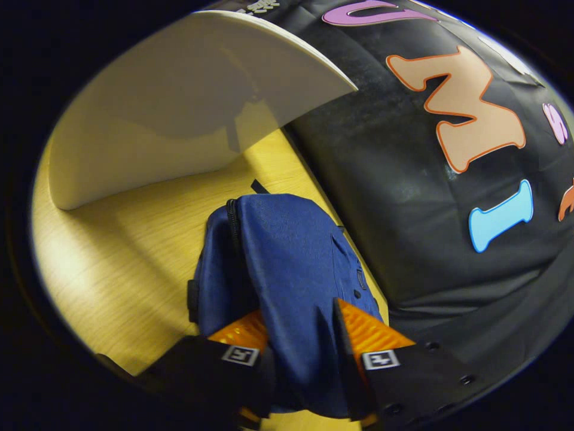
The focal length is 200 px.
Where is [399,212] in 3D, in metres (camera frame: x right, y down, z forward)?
(0.275, -0.011, 0.414)

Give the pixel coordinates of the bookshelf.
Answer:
(187, 108)

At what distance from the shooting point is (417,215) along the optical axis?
39.5 centimetres

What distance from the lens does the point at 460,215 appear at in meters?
0.342

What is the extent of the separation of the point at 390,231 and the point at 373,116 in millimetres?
329

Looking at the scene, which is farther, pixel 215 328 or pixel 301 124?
pixel 301 124

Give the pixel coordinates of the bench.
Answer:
[116, 257]

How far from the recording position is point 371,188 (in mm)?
425

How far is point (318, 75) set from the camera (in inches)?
3.88

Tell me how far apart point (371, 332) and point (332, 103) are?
47.9 centimetres

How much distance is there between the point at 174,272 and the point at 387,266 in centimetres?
54.5

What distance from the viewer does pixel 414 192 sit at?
0.378 meters

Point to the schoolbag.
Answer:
(289, 269)

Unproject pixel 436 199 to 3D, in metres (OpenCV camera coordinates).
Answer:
(0.358, -0.048, 0.360)

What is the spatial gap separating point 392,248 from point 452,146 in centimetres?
34.5

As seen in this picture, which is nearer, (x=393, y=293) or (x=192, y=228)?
(x=192, y=228)

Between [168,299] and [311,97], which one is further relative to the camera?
[311,97]

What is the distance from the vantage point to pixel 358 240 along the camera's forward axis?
1.681ft

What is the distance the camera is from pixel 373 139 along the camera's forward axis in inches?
14.60

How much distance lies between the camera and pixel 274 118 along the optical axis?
0.496 ft
